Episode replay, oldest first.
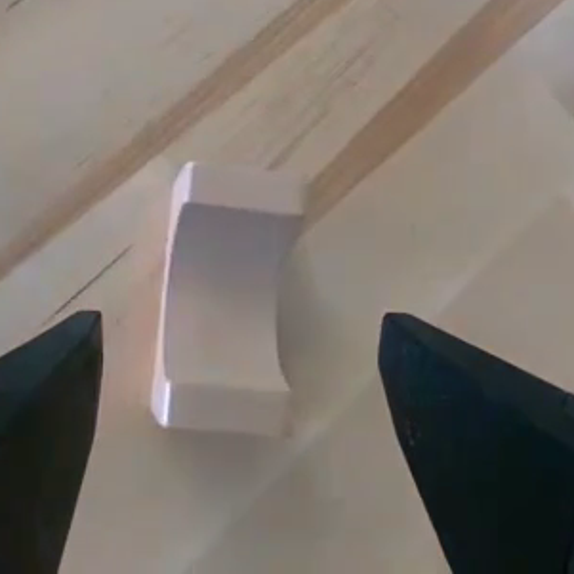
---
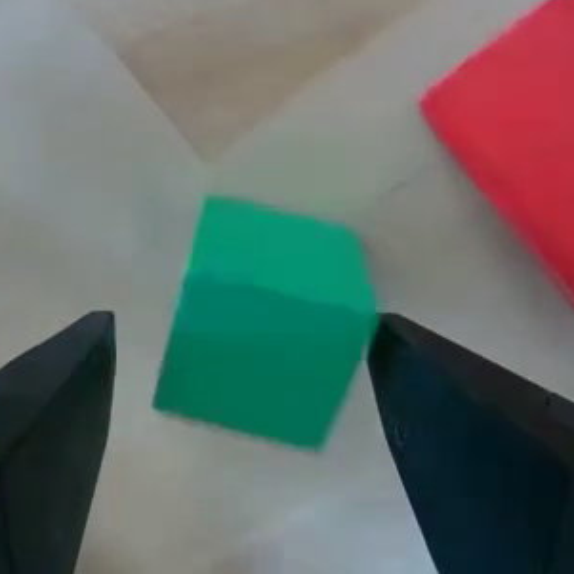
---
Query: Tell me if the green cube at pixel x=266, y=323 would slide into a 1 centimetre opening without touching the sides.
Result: No
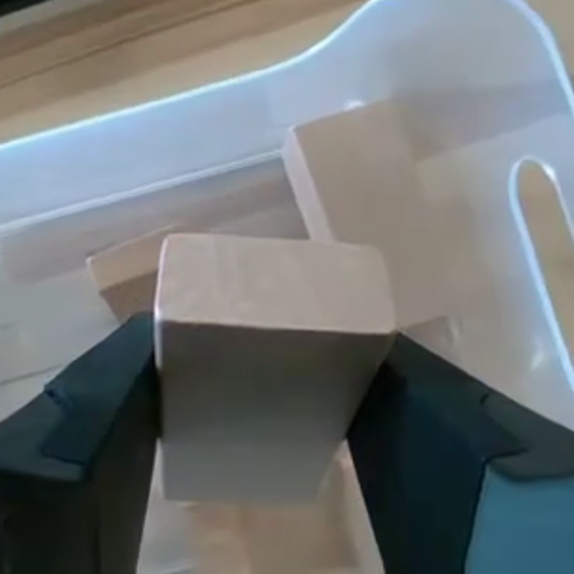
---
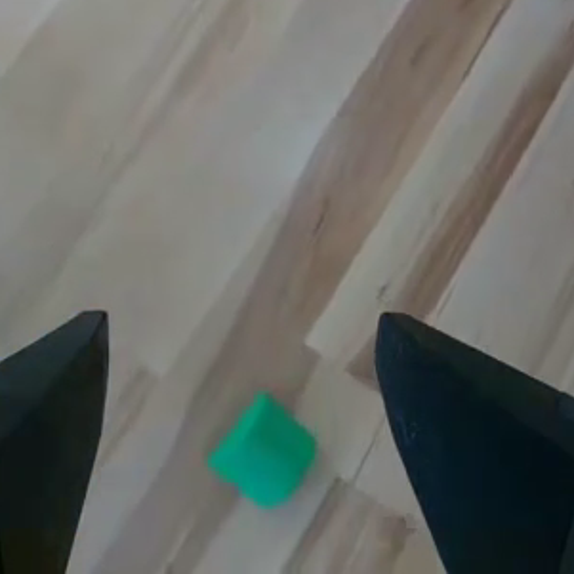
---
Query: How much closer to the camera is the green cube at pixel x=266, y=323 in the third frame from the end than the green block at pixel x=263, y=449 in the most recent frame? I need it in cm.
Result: 16
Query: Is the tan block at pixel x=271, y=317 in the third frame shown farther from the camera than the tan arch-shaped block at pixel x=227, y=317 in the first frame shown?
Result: No
